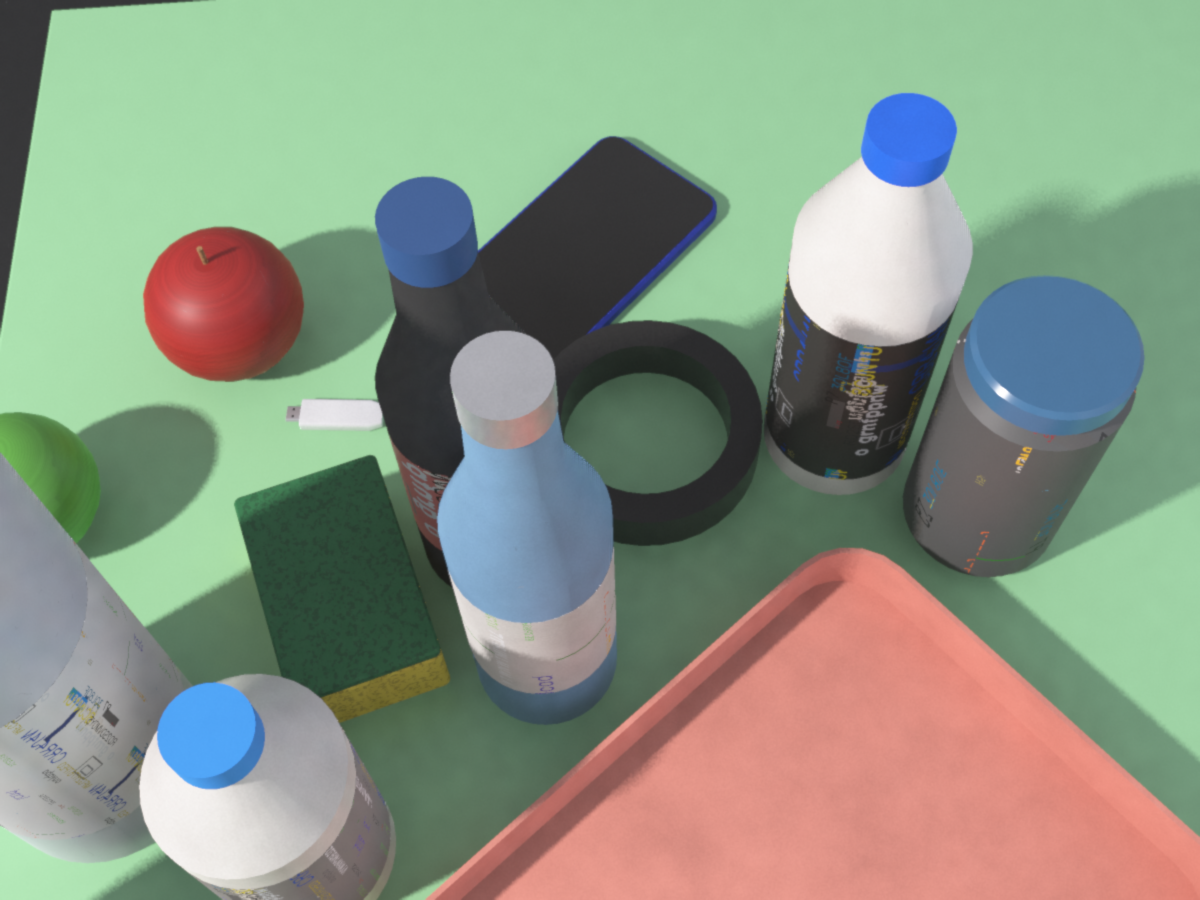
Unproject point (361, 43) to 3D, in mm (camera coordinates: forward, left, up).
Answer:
(783, 130, 222)

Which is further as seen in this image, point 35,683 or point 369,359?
point 369,359

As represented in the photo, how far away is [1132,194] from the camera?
72.2 centimetres

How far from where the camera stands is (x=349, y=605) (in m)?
0.581

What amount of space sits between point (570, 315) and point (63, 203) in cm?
27.3

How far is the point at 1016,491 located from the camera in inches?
21.57

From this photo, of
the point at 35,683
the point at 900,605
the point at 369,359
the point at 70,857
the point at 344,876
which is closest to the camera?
the point at 35,683

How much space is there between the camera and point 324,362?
685mm

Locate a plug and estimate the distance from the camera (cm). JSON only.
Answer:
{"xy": [336, 415], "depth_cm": 66.4}

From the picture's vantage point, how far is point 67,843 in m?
0.546

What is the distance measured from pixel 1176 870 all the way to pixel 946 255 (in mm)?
260

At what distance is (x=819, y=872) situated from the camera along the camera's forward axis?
56.4 cm

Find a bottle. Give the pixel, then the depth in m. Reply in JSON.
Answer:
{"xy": [868, 303], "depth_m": 0.517}

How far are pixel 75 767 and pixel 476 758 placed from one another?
16.5 cm

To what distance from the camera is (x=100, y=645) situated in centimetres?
47.2

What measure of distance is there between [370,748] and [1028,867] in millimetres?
269

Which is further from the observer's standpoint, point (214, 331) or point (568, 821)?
point (214, 331)

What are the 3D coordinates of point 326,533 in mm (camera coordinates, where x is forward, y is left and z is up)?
(597, 114, -35)

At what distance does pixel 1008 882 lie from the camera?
56.0 centimetres
